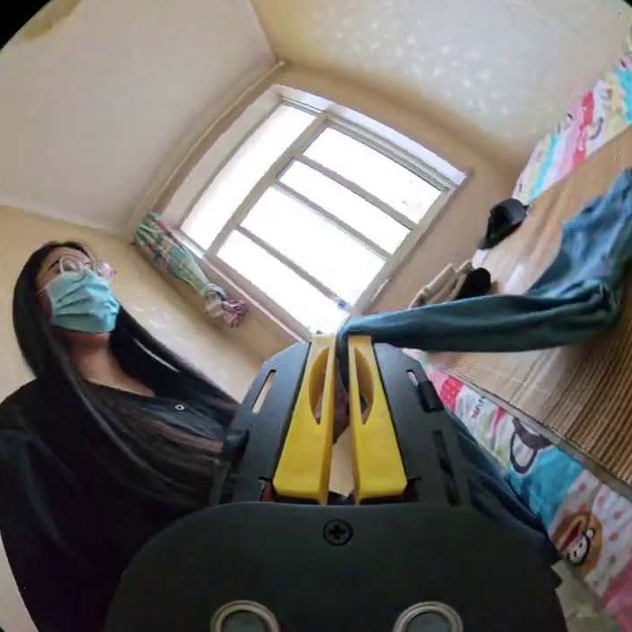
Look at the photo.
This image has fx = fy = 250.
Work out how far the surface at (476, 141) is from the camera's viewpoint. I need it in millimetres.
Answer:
1344
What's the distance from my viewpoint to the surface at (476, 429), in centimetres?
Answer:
37.0
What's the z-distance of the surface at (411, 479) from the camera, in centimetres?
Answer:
5.4
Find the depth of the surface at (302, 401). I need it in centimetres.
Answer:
8.1
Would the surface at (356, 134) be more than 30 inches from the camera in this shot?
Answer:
Yes
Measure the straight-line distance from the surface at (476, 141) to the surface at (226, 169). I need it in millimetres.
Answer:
2199
